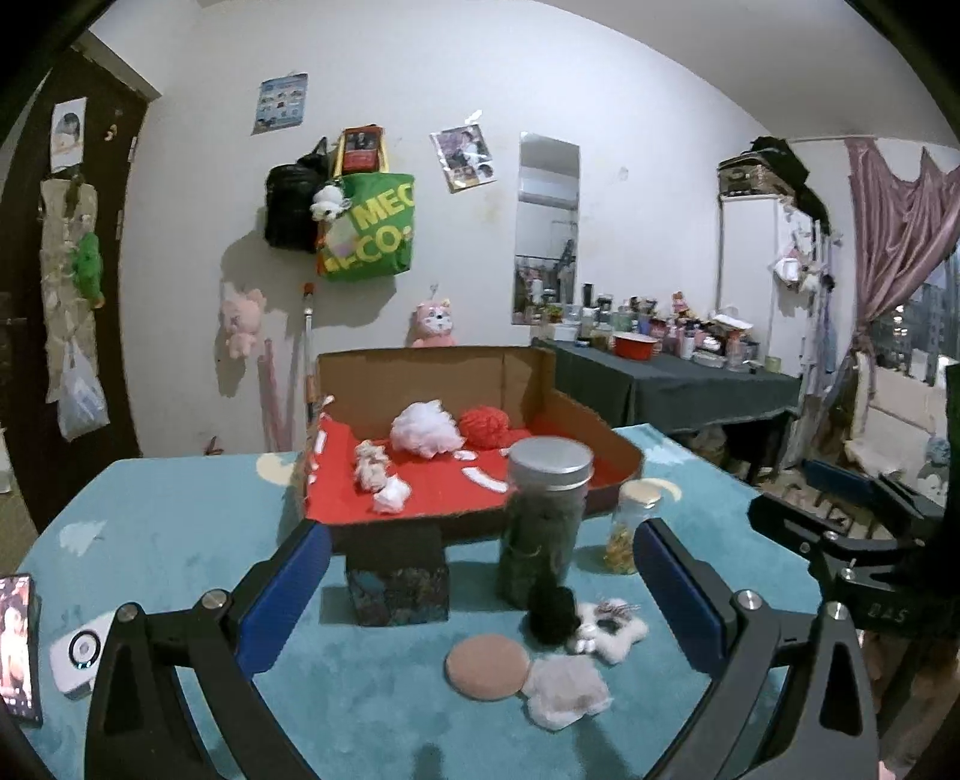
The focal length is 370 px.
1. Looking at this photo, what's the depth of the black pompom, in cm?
22.3
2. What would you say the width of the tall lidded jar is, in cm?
5.1
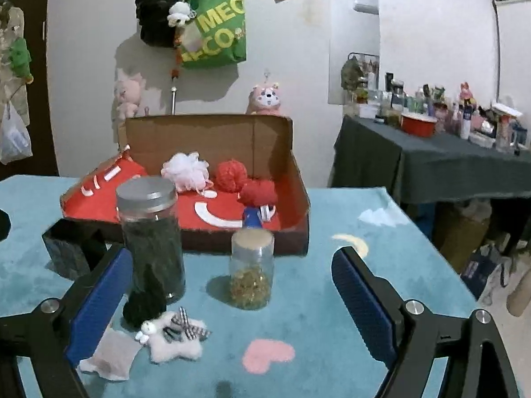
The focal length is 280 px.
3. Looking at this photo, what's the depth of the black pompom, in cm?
22.6
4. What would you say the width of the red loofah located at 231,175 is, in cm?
7.0
